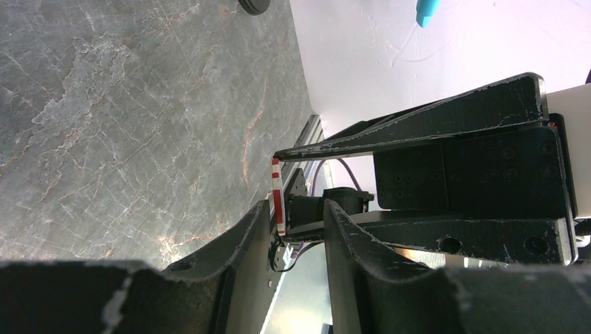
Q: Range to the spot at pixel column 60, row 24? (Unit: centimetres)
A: 20
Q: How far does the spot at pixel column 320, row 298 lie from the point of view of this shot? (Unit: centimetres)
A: 77
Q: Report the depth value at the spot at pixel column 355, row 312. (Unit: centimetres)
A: 6
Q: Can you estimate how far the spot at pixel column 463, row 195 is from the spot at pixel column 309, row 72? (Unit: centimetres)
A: 59
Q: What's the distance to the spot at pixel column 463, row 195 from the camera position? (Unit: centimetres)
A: 16
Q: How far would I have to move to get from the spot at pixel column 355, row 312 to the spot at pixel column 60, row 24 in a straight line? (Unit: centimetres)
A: 25
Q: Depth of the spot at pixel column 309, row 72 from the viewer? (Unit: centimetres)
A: 69
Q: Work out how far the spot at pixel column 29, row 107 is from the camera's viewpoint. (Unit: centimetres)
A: 18
